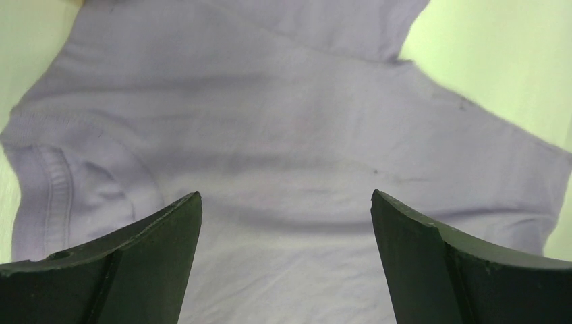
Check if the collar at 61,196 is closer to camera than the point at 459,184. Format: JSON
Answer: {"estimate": true}
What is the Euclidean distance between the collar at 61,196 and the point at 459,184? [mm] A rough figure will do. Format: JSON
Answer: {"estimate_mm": 387}
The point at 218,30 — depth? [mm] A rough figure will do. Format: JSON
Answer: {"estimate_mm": 210}
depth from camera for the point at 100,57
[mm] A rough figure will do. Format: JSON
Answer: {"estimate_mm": 183}
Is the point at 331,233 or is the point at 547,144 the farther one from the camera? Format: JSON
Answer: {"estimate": "point at 547,144"}
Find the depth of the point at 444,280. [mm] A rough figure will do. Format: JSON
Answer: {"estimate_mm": 79}
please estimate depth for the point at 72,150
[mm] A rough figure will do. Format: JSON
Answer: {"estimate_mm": 186}
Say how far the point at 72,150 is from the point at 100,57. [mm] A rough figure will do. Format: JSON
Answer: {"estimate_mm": 62}
